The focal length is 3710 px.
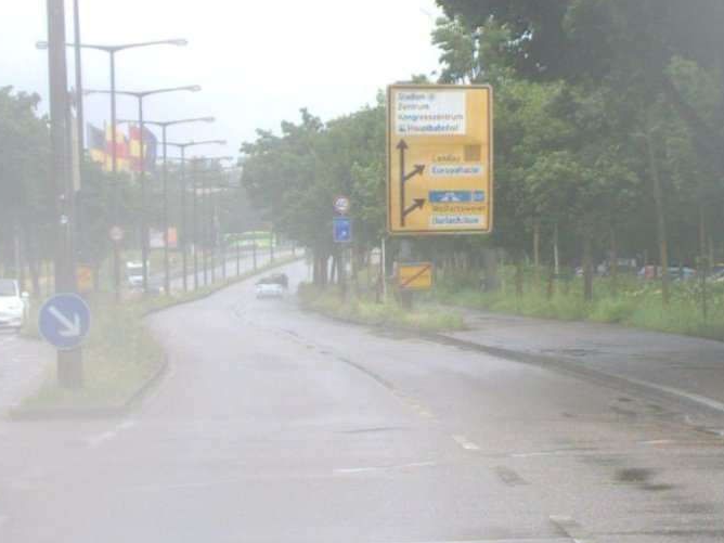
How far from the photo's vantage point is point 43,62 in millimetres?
39360

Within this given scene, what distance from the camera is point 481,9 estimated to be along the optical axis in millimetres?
66100

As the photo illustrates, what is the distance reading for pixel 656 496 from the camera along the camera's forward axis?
920 inches

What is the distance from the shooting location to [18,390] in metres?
39.6
